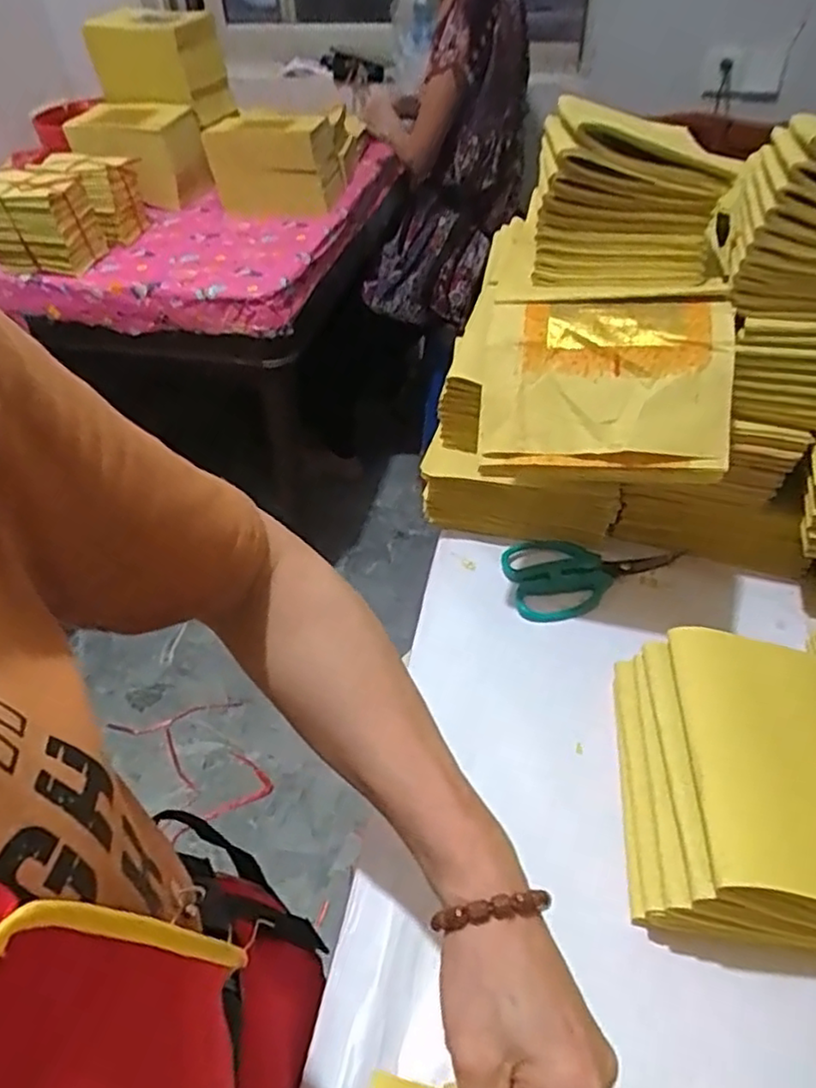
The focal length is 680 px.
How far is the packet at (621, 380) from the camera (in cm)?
45.6
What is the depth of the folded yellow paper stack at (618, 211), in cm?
46.2
